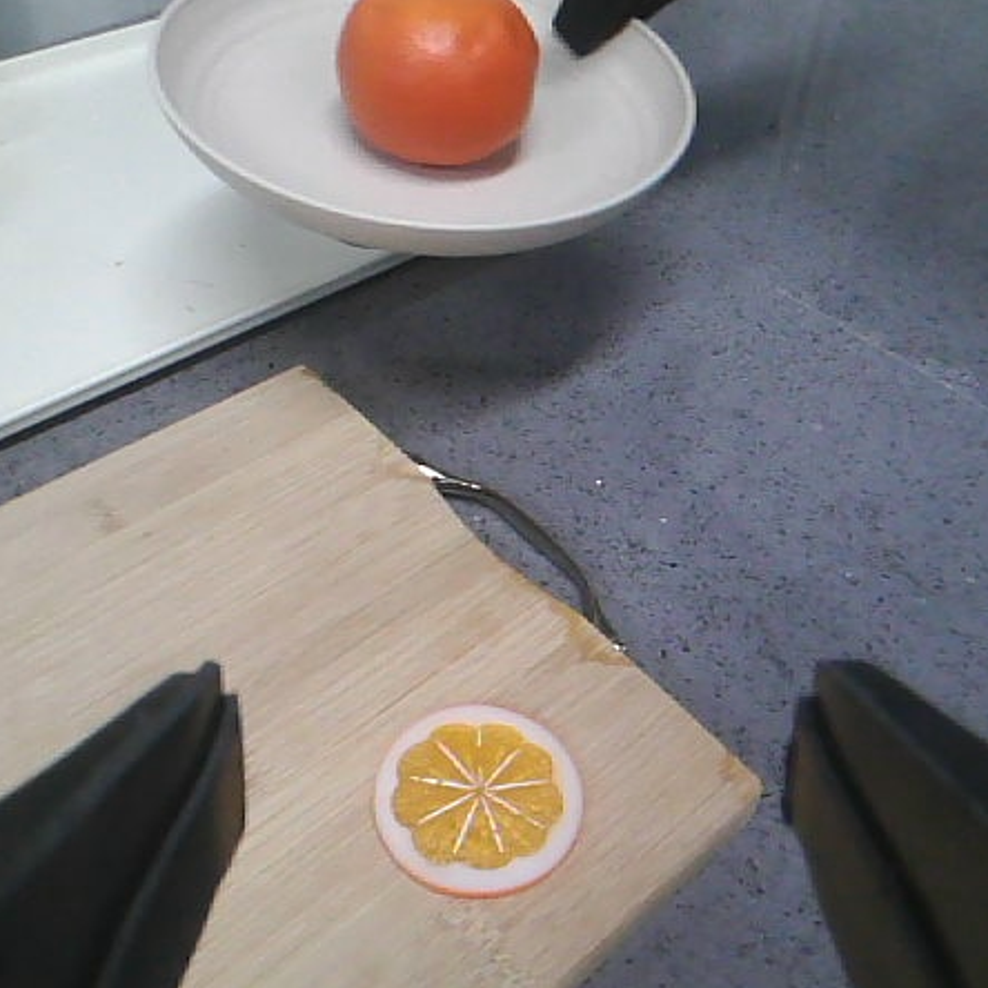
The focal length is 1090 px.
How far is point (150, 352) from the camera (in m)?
0.434
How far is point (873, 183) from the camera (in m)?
0.577
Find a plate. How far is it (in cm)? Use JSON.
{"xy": [241, 63], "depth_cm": 42.0}
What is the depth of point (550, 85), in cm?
44.7
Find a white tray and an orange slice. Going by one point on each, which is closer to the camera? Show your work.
White tray: pixel (87, 257), depth ≈ 49.4 cm
Orange slice: pixel (479, 802), depth ≈ 30.6 cm
Comparison: 30.6 < 49.4
Closer to the camera: orange slice
